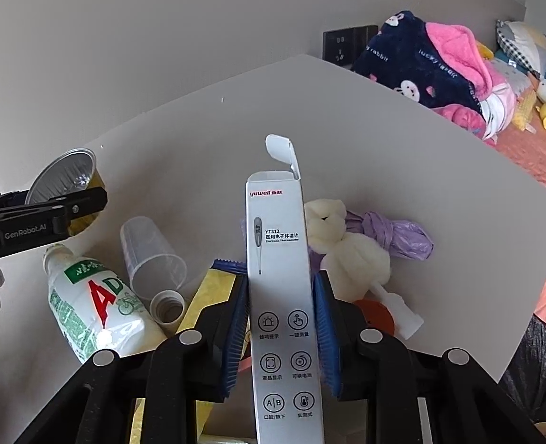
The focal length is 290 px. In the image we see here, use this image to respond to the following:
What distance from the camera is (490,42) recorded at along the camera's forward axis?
1022mm

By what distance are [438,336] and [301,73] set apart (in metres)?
0.409

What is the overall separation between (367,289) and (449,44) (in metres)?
0.513

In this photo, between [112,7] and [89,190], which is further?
[112,7]

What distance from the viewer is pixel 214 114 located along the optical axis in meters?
0.352

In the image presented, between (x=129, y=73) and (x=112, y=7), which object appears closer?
(x=112, y=7)

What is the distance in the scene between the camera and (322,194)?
255 mm

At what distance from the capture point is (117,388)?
0.197 feet

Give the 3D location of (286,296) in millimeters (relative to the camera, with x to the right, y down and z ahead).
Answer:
(5, 30, 116)

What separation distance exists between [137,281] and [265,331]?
0.369ft

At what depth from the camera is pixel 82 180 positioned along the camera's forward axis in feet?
0.691

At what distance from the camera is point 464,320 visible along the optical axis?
171 millimetres

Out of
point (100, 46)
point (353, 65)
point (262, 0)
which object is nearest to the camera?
point (100, 46)

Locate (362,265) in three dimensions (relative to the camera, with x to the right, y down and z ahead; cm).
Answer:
(5.4, 2.7, 17.0)

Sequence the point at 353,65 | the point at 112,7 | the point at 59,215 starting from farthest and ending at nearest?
the point at 353,65
the point at 112,7
the point at 59,215

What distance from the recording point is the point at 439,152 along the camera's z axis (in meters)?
0.283

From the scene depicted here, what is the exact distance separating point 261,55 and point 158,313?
1.396 ft

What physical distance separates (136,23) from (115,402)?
0.395 meters

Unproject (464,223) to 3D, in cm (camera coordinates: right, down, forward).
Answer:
(17.3, 0.3, 22.2)

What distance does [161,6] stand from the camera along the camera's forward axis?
28.2 cm

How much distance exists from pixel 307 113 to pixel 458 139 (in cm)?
19.4

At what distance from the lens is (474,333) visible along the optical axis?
0.163m

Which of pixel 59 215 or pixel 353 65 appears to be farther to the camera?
pixel 353 65
